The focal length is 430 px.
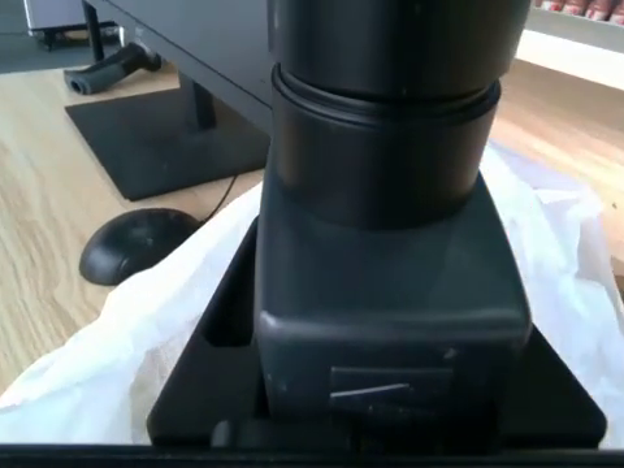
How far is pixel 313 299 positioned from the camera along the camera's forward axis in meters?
0.06

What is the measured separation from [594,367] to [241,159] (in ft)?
1.16

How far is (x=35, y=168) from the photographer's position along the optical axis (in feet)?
1.37

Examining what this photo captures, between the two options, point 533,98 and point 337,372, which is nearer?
point 337,372

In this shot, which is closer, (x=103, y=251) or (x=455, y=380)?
(x=455, y=380)

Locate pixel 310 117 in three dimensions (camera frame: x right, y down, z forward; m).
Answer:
(0.000, -0.017, 0.061)

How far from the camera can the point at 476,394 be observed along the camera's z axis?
6.6 centimetres

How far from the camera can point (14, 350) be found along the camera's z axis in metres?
0.26

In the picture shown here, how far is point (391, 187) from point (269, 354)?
30 millimetres

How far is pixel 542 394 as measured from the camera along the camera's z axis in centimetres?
7.1

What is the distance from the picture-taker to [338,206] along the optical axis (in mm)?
68

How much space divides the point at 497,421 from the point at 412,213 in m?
0.04

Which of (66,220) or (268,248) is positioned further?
(66,220)

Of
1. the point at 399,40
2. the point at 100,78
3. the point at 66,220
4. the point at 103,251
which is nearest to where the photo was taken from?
the point at 399,40

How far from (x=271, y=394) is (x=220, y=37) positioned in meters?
0.29

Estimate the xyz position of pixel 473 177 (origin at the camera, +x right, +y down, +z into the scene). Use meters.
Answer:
(0.028, -0.010, 0.071)

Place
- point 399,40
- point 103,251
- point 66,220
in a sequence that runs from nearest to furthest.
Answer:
point 399,40 < point 103,251 < point 66,220

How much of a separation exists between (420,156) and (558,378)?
4.8cm

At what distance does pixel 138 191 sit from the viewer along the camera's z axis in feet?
1.27

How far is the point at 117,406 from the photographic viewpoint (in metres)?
0.18

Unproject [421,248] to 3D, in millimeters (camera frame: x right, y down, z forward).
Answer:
(18, 2, 67)

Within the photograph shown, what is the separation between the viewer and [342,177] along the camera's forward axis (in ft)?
0.21

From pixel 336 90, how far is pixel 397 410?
0.164 feet
